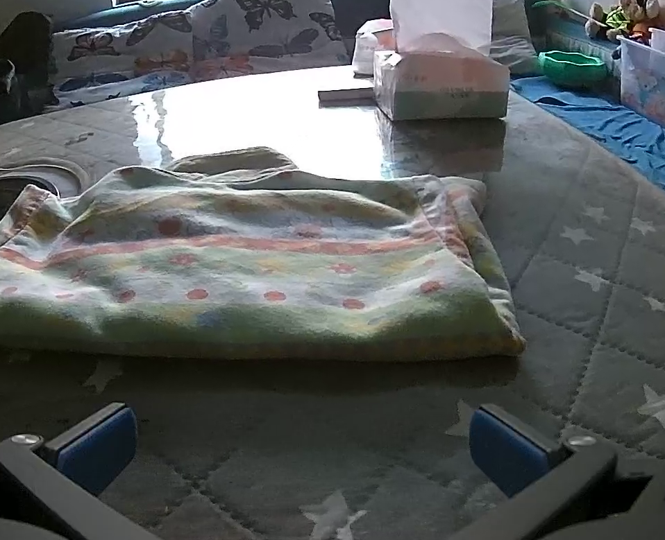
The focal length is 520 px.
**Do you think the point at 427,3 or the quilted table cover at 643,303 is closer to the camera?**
Pretty sure it's the quilted table cover at 643,303.

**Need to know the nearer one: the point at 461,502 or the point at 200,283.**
The point at 461,502 is closer.

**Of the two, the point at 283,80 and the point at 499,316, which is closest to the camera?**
The point at 499,316 sits closer.

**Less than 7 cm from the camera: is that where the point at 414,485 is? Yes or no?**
No

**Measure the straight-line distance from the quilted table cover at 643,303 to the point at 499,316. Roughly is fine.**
Roughly 11 cm in a straight line.

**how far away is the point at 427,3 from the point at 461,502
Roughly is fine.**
Just about 46 cm.

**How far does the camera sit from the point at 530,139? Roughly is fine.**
It's roughly 44 cm from the lens.

